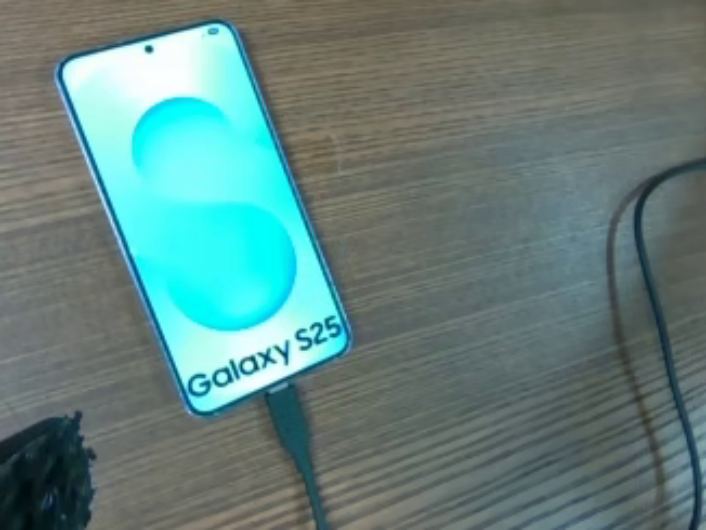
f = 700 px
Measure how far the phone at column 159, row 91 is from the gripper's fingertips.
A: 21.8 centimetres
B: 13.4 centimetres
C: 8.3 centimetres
A: 21.8 centimetres

